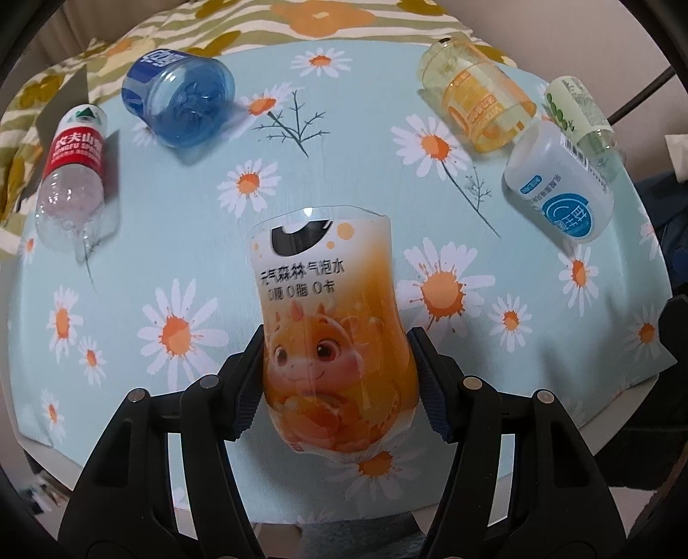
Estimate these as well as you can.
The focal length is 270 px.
Question: Quick one: in the image, is the orange cartoon-print cup @ x=340, y=379 right of the yellow cup @ x=471, y=88 or left of it?
Answer: left

Question: Which way does the blue logo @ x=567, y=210 need to move, left or right, to be horizontally centred in the photo?
Answer: left

Question: depth check: moving the orange cartoon-print cup @ x=340, y=379 to the blue logo, does it go closer to the camera or farther from it?
Answer: farther

Question: The gripper's maximum opening is 30 mm. Is the orange cartoon-print cup @ x=340, y=379 narrow enough to go between the fingers?
Answer: No.

Question: What is the depth of the orange cartoon-print cup @ x=340, y=379 relative to the yellow cup @ x=471, y=88, as seen from the camera: closer or farther?
Answer: closer

